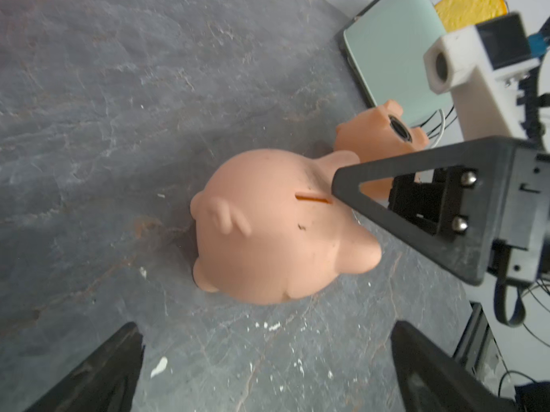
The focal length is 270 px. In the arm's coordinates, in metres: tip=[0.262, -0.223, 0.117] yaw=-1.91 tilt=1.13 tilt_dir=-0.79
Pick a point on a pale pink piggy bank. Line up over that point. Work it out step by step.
Pale pink piggy bank: pixel (280, 236)
Spot straight below the gripper: (147, 327)
Gap right in the picture ≈ 0.029 m
Gap up in the picture ≈ 0.040 m
Picture right, in the arm's axes = (cos(yaw), sin(yaw)) = (cos(-1.91), sin(-1.91)) = (-0.333, -0.943)
Picture up, in the arm's axes = (-sin(yaw), cos(yaw)) = (0.943, -0.333)
Move = gap right × picture right + gap up × picture up = 0.029 × (-0.333, -0.943) + 0.040 × (0.943, -0.333) = (0.028, -0.041) m
Target = tip + move = (0.262, -0.223) + (0.028, -0.041) = (0.290, -0.264) m
Length of the move = √(0.028² + (-0.041)²) = 0.050 m
Lined up before the move (within 0.02 m)? 0.050 ≥ 0.02, so no
